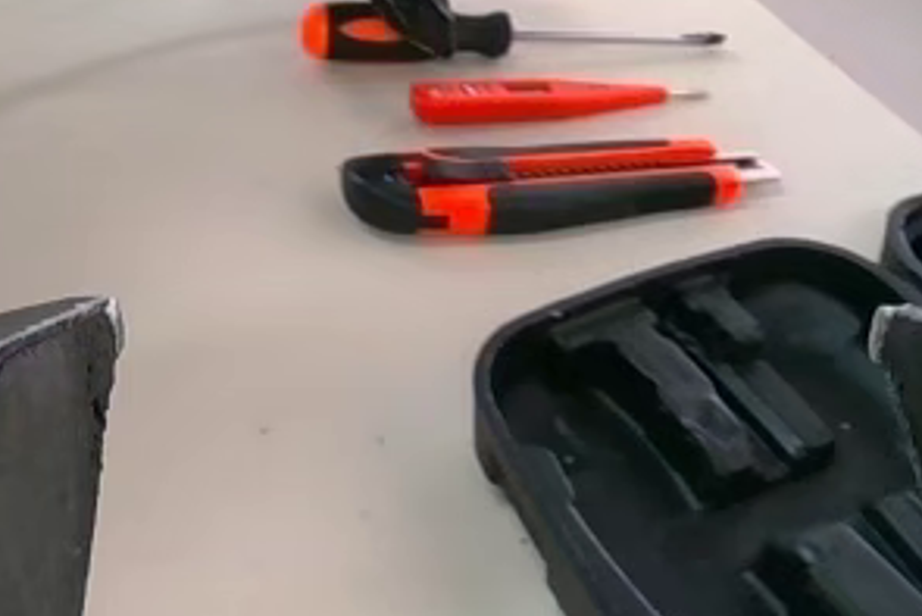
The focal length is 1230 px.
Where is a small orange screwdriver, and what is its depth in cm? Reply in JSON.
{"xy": [445, 104], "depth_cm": 41.7}
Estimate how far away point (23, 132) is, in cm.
41.4
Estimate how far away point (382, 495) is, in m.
0.30
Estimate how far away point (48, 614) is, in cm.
8.1
